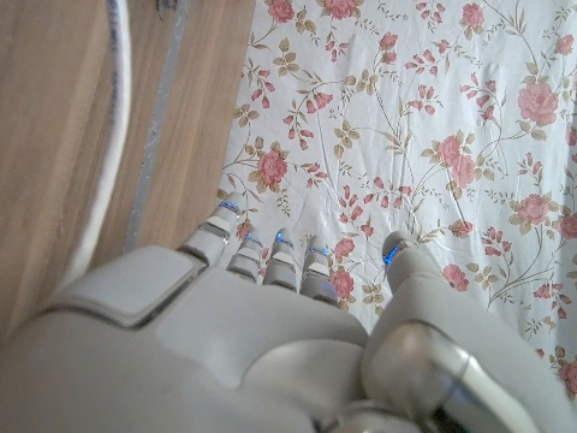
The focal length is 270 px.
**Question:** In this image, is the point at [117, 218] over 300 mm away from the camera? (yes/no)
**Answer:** no

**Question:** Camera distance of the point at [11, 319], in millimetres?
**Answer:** approximately 127 mm

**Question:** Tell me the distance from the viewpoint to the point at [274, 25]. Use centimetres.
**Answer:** approximately 53.7 cm

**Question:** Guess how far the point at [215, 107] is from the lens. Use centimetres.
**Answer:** approximately 38.8 cm

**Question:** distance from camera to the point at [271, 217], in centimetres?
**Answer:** approximately 50.9 cm

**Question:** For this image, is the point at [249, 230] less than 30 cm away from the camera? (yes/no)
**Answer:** no

